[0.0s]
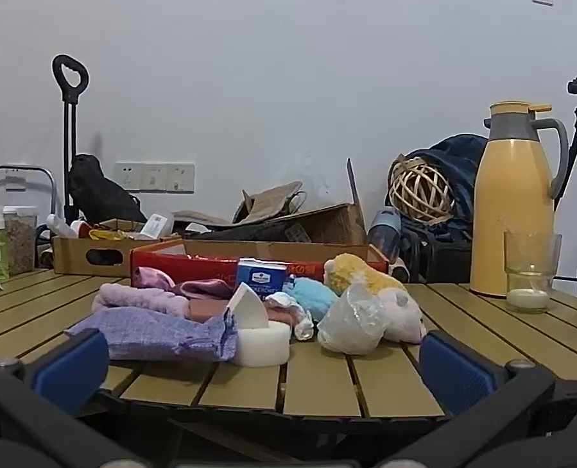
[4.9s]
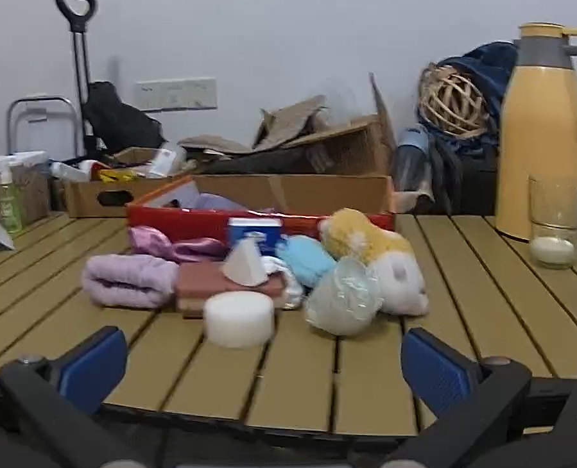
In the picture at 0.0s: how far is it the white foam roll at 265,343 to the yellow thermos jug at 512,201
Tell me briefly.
roughly 18.1 inches
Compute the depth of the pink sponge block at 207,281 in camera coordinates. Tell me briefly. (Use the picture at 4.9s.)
About 17.4 inches from the camera.
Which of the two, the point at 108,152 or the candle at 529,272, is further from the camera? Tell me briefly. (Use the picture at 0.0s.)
The point at 108,152 is further.
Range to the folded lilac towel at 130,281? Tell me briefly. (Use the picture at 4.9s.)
Roughly 17.3 inches from the viewpoint.
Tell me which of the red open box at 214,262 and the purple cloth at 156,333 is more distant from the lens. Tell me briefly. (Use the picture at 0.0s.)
The farther one is the red open box.
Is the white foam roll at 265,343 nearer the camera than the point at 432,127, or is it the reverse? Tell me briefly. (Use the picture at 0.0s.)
The white foam roll at 265,343 is the nearer one.
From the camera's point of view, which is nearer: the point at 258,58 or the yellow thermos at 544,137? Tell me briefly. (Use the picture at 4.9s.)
That's the yellow thermos at 544,137.
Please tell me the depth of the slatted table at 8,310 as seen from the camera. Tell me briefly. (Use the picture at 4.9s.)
The slatted table at 8,310 sits about 17.5 inches away.
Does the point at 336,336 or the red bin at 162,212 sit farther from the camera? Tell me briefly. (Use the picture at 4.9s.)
Looks like the red bin at 162,212.
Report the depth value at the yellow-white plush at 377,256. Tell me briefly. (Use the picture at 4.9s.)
Close to 17.7 inches.
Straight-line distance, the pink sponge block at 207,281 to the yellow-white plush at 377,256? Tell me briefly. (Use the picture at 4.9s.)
Roughly 6.4 inches in a straight line.
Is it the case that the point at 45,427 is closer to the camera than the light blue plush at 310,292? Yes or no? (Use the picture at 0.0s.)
yes
